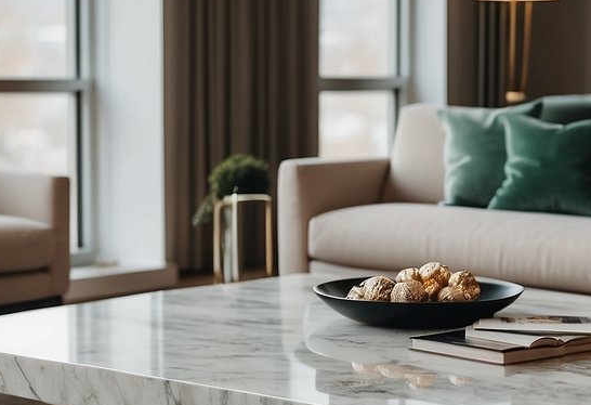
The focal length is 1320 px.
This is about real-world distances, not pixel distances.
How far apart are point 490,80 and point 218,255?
343 cm

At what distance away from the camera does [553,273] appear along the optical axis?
379cm

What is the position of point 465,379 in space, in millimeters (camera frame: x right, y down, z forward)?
(272, 283, 2086)

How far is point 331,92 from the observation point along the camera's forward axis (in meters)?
6.98

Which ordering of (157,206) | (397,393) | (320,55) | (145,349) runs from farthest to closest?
(320,55) > (157,206) > (145,349) > (397,393)

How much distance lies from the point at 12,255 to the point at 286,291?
3.72 ft

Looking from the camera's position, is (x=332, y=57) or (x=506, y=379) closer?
(x=506, y=379)

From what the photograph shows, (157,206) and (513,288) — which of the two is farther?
(157,206)

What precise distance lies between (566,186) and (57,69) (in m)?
2.60

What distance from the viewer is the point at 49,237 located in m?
3.97

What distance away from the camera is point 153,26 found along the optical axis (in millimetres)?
5711

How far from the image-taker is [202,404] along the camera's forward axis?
2051 millimetres

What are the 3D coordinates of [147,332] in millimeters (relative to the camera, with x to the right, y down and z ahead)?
(-281, 249, 2516)

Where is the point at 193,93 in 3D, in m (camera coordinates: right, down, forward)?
(-0.45, -0.48, 5.91)

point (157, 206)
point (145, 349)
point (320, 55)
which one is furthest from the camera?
point (320, 55)

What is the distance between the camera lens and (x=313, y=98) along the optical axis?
21.5ft

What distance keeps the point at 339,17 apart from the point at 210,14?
1.22 meters

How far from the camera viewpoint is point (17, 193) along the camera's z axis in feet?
13.5

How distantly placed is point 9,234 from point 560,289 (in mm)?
1603

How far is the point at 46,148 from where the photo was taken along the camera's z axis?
19.0ft

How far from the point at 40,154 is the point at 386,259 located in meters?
2.14

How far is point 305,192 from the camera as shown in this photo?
447cm

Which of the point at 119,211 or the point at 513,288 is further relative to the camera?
the point at 119,211
